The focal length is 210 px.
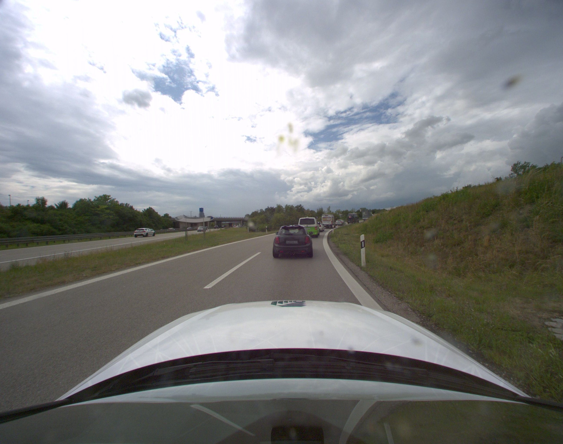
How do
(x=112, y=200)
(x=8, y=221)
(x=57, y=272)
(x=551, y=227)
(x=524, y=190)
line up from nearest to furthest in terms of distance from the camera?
(x=551, y=227)
(x=57, y=272)
(x=524, y=190)
(x=8, y=221)
(x=112, y=200)

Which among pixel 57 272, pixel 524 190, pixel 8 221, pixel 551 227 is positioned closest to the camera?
pixel 551 227

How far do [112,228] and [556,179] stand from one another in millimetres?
81310

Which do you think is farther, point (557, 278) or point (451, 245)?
point (451, 245)

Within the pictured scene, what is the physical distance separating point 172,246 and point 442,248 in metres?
16.0

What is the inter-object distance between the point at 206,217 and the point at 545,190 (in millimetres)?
23455

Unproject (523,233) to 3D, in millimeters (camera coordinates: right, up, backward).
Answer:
(7117, -365, -6304)

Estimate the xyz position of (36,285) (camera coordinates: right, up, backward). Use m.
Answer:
(-6.10, -1.58, -5.17)

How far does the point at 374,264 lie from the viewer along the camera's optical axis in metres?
7.20

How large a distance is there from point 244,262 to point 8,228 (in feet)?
172

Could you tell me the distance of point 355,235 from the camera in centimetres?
2081

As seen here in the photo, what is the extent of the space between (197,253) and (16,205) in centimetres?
5920

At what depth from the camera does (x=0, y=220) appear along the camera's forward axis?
120 ft

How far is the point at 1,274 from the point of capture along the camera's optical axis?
670 cm

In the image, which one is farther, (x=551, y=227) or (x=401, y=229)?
(x=401, y=229)

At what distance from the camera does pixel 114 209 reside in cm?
6285

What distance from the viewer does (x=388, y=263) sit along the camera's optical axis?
7.38 m

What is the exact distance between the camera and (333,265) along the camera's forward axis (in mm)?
7262

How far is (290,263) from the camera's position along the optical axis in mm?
7780

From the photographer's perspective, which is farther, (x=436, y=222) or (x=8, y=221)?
(x=8, y=221)

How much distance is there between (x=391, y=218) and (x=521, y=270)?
13.1 meters

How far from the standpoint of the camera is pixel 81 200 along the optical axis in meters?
57.0

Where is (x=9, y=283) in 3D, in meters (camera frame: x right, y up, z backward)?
(-7.45, -1.68, -5.67)
